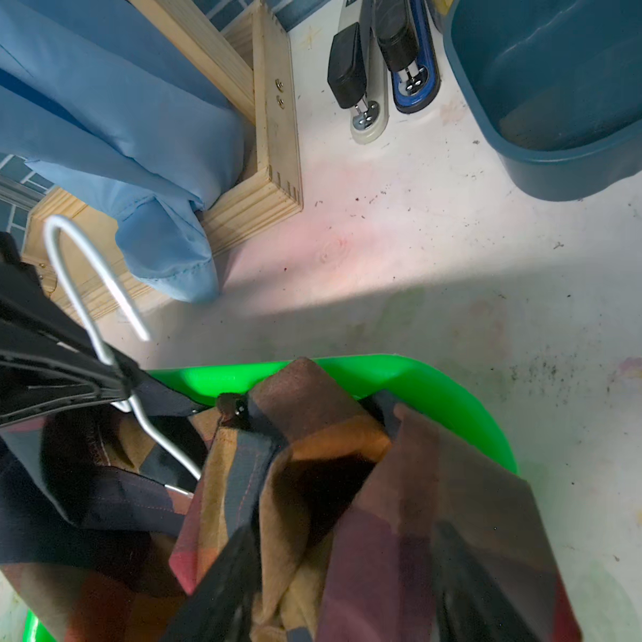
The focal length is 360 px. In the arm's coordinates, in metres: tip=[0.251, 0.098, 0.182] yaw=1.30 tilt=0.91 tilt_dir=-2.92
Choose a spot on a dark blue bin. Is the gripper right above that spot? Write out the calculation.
Dark blue bin: at (591, 90)
Going straight down, the gripper lands at: (475, 490)
Offset right in the picture: about 0.105 m
Offset up in the picture: about 0.246 m
Picture right, in the arm's axes = (cos(yaw), sin(yaw)) = (cos(1.30), sin(1.30)) = (0.267, 0.964)
Picture up, in the arm's axes = (-sin(yaw), cos(yaw)) = (-0.964, 0.267)
Move = offset right * picture right + offset up * picture up = 0.105 * (0.267, 0.964) + 0.246 * (-0.964, 0.267) = (-0.209, 0.167) m
Goal = tip + move = (0.251, 0.098) + (-0.209, 0.167) = (0.042, 0.265) m
Distance to move = sqrt((-0.209)^2 + 0.167^2) = 0.268 m
Lined up (within 0.02 m)? 0.268 >= 0.02, so no
